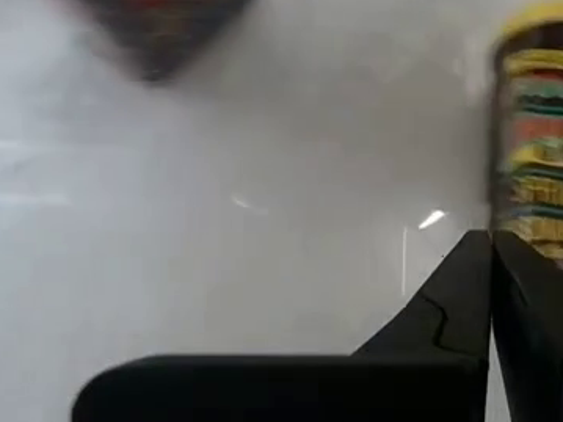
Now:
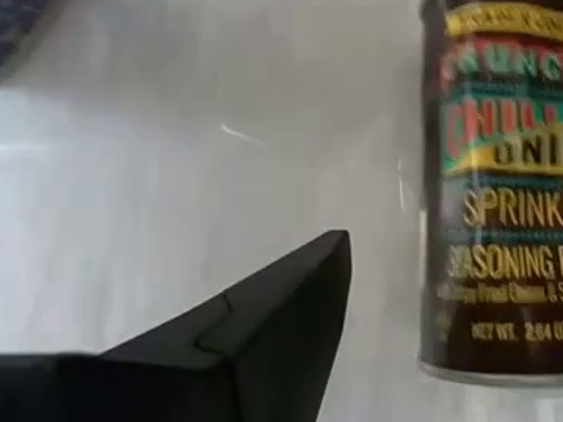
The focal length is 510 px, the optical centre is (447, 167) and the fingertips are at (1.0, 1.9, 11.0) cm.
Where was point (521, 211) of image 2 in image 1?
[560, 195]
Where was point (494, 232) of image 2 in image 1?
[538, 207]
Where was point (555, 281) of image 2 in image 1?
out of view
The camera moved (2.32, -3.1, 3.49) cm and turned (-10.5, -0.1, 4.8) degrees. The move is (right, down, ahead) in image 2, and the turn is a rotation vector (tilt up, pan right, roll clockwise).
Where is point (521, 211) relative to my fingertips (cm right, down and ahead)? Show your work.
In image 1: (560, 195)
Lens distortion: small
Corrected for the turn = (560, 195) rotated by (10.5, 0.1, -4.8) degrees = (560, 92)
Shift in y = 92 - 211 = -119 px
Pixels from centre = 92 - 167 = -75 px
Depth = (focal length * move down - pixels from centre * move ahead) / shift = (510 * (-3.1) - (-75) * 3.49) / (-119) = (-1581 - (-261.75)) / (-119) = -1319.25 / (-119) = 11.1 cm
Right of the camera = (x - centre x) * depth / focal length = (521 - 447) * 11.1 / 510 = 1.6 cm
Down from the camera = (y - centre y) * depth / focal length = (211 - 167) * 11.1 / 510 = 1.0 cm
From the fingertips = (right, down, depth) - fingertips = (1.6, 1.0, 11.1) - (1.0, 1.9, 11.0) = (0.6, -0.9, 0.1) cm
Between the fingers? yes
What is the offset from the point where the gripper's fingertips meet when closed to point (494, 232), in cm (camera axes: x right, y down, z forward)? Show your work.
In image 1: (538, 207)
Lens distortion: small
Corrected for the turn = (538, 207) rotated by (10.5, 0.1, -4.8) degrees = (538, 106)
Shift in y = 106 - 232 = -126 px
Pixels from centre = 106 - 167 = -61 px
Depth = (focal length * move down - pixels from centre * move ahead) / shift = (510 * (-3.1) - (-61) * 3.49) / (-126) = (-1581 - (-212.89)) / (-126) = -1368.11 / (-126) = 10.9 cm
Right of the camera = (x - centre x) * depth / focal length = (494 - 447) * 10.9 / 510 = 1.0 cm
Down from the camera = (y - centre y) * depth / focal length = (232 - 167) * 10.9 / 510 = 1.4 cm
From the fingertips = (right, down, depth) - fingertips = (1.0, 1.4, 10.9) - (1.0, 1.9, 11.0) = (0.0, -0.5, -0.1) cm
Between the fingers? yes
